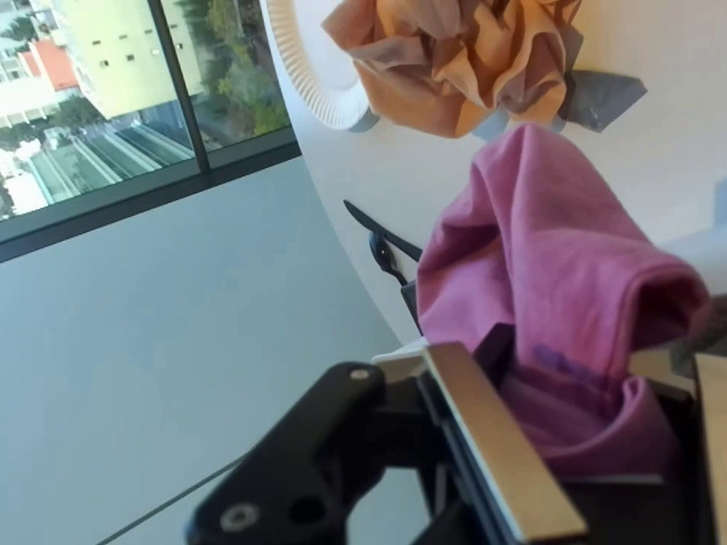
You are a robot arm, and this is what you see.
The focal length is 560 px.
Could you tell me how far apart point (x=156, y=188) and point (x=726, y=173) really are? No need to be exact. Roughly 171 centimetres in a straight line.
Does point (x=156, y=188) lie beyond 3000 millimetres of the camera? no
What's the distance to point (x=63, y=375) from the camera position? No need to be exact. I'd estimate 120 centimetres.
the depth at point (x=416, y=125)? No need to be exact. That's 44 centimetres.
